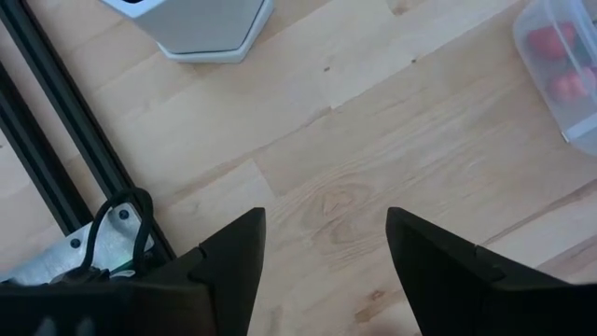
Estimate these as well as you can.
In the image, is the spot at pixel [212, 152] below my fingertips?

No.

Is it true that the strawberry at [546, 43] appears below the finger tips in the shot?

No.

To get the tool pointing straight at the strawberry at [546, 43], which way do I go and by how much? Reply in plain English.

Needs 19.2 centimetres right and 7.0 centimetres up to point at the strawberry at [546, 43].

